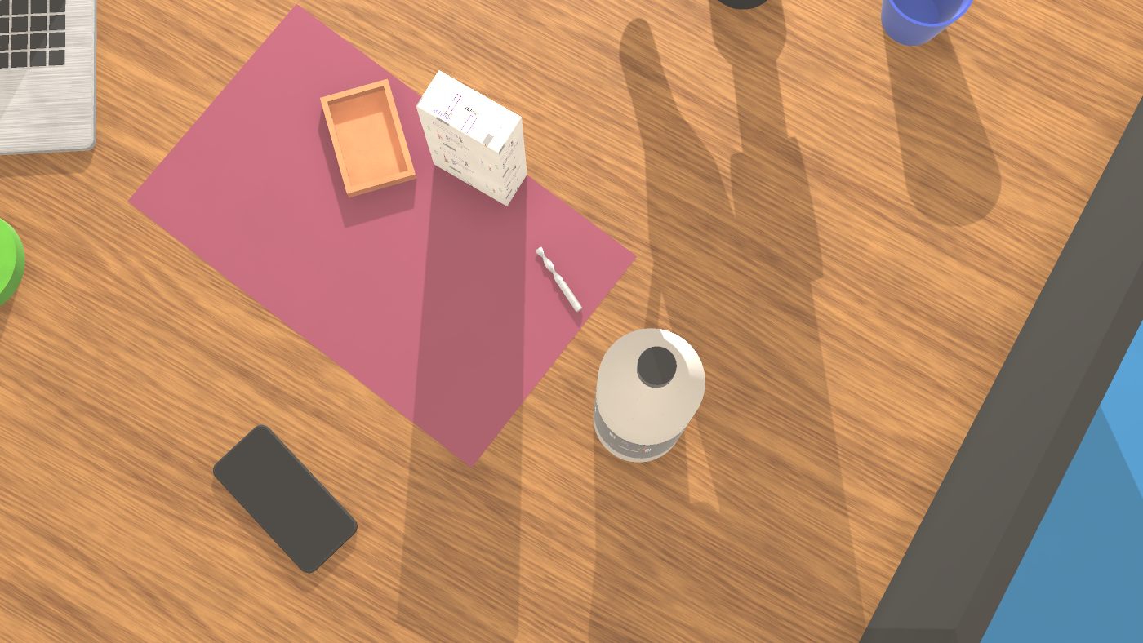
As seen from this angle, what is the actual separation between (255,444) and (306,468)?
0.055 meters

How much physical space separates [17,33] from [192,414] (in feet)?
1.425

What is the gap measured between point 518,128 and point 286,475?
403mm

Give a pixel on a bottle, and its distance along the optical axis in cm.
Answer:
[647, 393], 114.8 cm

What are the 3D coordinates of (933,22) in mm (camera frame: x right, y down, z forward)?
(370, -306, 1501)

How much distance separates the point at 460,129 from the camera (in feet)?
4.259

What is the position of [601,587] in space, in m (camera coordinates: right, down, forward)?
(0.028, 0.253, 1.396)

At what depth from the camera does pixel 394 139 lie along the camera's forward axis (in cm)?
147.7

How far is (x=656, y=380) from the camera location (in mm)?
1120

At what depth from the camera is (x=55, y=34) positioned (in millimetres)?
1488

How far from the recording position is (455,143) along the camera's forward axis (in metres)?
1.348

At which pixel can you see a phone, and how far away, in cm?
[285,498], 140.3 cm

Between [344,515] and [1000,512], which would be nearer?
[1000,512]

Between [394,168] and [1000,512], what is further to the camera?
[394,168]

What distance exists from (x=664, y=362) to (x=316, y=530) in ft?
1.478

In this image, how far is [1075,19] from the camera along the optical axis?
4.941ft

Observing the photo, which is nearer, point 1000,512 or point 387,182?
point 1000,512

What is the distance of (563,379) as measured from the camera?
1.434 meters

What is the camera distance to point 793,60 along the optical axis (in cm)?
149.7
